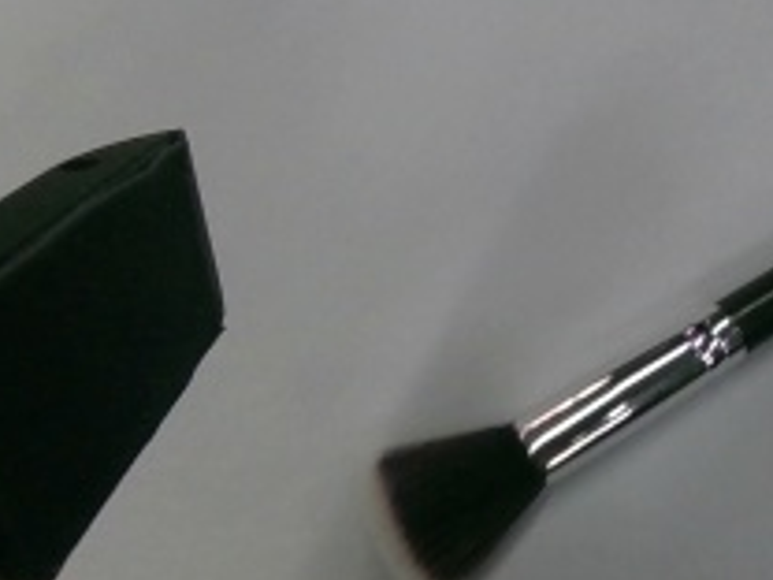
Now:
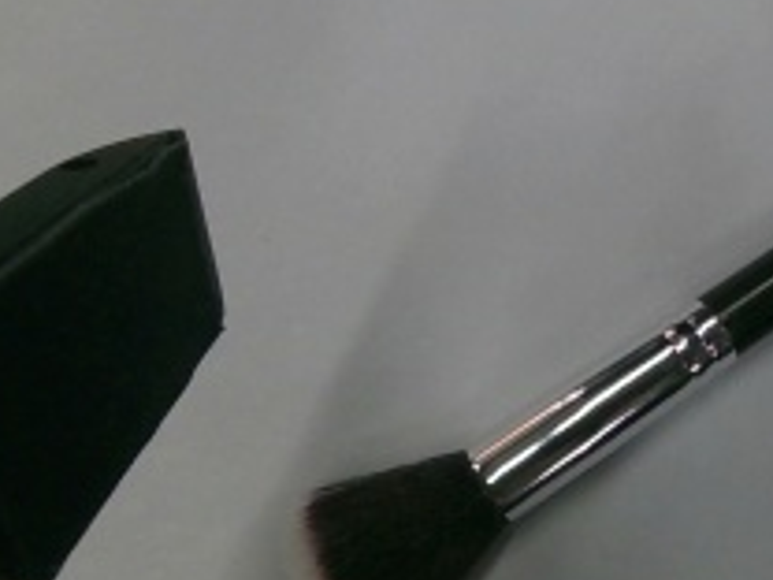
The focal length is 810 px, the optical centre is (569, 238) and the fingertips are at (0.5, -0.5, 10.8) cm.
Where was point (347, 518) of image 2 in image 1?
[414, 470]
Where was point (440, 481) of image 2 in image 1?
[491, 446]
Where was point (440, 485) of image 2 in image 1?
[491, 449]
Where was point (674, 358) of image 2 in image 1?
[690, 353]
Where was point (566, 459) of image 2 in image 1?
[595, 435]
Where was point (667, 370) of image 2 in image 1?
[684, 362]
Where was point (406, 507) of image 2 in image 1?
[464, 464]
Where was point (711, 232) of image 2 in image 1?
[727, 248]
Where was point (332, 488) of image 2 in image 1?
[398, 448]
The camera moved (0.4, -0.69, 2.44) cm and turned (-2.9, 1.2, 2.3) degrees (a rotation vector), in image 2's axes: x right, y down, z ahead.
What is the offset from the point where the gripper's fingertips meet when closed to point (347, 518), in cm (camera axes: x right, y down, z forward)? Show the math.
Match in image 1: (414, 470)
Lens distortion: small
With the camera's turn undone = (414, 470) rotated by (2.9, -1.2, -2.3) degrees = (407, 433)
Parallax in y = 433 - 518 = -85 px
Pixels from centre = 433 - 238 = 195 px
Depth = (focal length * move down - pixels from centre * move ahead) / parallax = (810 * (-0.69) - 195 * 2.44) / (-85) = (-558.9 - 475.8) / (-85) = -1034.7 / (-85) = 12.2 cm
Right of the camera = (x - centre x) * depth / focal length = (347 - 569) * 12.2 / 810 = -3.3 cm
Down from the camera = (y - centre y) * depth / focal length = (518 - 238) * 12.2 / 810 = 4.2 cm
Offset = (right, down, depth) - fingertips = (-3.3, 4.2, 12.2) - (0.5, -0.5, 10.8) = (-3.8, 4.7, 1.4) cm
If I closed now, would that point be between the fingertips? no
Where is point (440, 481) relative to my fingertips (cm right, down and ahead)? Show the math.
Match in image 1: (491, 446)
Lens distortion: small
With the camera's turn undone = (491, 446) rotated by (2.9, -1.2, -2.3) degrees = (482, 406)
Parallax in y = 406 - 481 = -75 px
Pixels from centre = 406 - 238 = 168 px
Depth = (focal length * move down - pixels from centre * move ahead) / parallax = (810 * (-0.69) - 168 * 2.44) / (-75) = (-558.9 - 409.92) / (-75) = -968.82 / (-75) = 12.9 cm
Right of the camera = (x - centre x) * depth / focal length = (440 - 569) * 12.9 / 810 = -2.1 cm
Down from the camera = (y - centre y) * depth / focal length = (481 - 238) * 12.9 / 810 = 3.9 cm
Offset = (right, down, depth) - fingertips = (-2.1, 3.9, 12.9) - (0.5, -0.5, 10.8) = (-2.6, 4.4, 2.1) cm
If I closed now, would that point be between the fingertips? no
